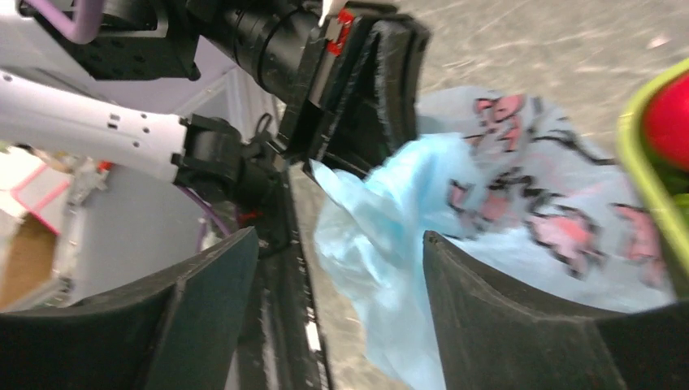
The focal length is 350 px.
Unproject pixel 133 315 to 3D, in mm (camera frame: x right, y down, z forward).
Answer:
(-42, 23, 67)

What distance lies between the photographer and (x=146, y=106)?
68.8cm

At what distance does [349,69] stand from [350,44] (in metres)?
0.014

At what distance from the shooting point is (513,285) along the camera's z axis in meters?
0.088

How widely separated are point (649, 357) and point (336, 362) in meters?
0.383

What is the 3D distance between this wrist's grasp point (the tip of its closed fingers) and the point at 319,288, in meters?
0.291

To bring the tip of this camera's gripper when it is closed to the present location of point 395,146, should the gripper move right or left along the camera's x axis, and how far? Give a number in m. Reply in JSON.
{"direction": "right", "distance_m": 0.030}

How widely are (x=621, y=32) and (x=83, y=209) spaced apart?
3.145ft

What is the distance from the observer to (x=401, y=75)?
18.9cm

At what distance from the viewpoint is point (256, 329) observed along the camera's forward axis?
1.437ft

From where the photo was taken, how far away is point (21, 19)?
0.197m

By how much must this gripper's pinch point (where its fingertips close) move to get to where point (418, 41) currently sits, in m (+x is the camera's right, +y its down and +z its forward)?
(0.041, -0.099, 0.036)

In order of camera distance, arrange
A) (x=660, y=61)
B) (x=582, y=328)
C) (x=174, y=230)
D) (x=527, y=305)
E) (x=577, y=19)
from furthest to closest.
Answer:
(x=174, y=230) > (x=577, y=19) > (x=660, y=61) > (x=527, y=305) > (x=582, y=328)

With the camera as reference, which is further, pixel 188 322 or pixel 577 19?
pixel 577 19

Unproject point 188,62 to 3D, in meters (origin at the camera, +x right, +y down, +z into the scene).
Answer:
(-0.105, -0.085, 0.227)

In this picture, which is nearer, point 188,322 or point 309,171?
point 188,322

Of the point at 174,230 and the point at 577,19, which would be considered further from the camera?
the point at 174,230

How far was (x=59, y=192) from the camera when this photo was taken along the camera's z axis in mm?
1022

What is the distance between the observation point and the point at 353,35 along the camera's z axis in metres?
0.160

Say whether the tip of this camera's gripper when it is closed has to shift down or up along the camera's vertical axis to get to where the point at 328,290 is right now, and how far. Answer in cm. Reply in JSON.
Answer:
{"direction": "down", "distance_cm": 9.6}

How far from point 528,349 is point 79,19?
25.5 cm

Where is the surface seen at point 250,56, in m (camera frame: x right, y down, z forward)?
(-0.058, -0.080, 0.205)

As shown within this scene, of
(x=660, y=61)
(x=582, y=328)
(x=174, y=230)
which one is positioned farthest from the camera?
(x=174, y=230)

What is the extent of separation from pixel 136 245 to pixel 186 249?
137 mm

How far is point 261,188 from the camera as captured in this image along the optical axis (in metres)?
0.476

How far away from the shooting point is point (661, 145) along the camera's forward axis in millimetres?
247

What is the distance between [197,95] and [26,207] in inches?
31.98
